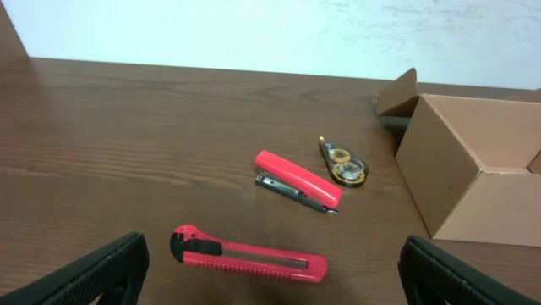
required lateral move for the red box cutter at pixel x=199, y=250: Left
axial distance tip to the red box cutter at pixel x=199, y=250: 11.2 centimetres
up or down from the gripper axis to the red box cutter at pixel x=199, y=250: Down
